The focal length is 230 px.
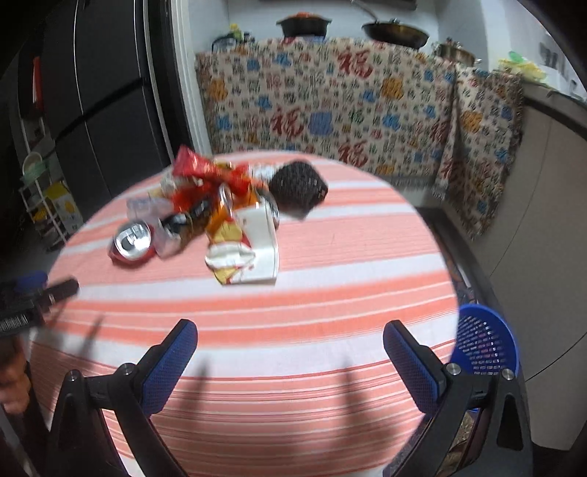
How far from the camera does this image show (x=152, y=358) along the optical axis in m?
0.072

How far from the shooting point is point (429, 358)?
70 mm

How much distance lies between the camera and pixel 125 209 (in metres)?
0.378

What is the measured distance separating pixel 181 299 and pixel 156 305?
0.031 m

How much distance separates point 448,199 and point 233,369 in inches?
39.89

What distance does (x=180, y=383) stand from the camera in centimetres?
14.6

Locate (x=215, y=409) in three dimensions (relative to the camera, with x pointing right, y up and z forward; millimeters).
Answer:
(-54, -117, 132)

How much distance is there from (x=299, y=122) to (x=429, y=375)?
0.811m

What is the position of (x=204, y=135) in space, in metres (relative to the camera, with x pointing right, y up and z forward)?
(-0.318, 0.442, 0.722)

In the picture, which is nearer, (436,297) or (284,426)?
(284,426)

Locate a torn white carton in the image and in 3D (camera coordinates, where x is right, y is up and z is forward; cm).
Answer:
[257,249], at (-3.5, 0.4, 24.7)

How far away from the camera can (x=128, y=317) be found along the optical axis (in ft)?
0.633

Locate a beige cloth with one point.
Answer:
[330, 106]

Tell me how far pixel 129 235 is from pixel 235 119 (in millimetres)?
657

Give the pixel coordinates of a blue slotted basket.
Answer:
(484, 341)

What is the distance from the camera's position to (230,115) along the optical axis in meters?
0.685

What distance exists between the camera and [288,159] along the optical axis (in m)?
0.466

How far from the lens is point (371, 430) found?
11.3 centimetres

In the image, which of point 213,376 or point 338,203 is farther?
point 338,203

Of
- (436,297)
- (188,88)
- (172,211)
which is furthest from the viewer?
(188,88)
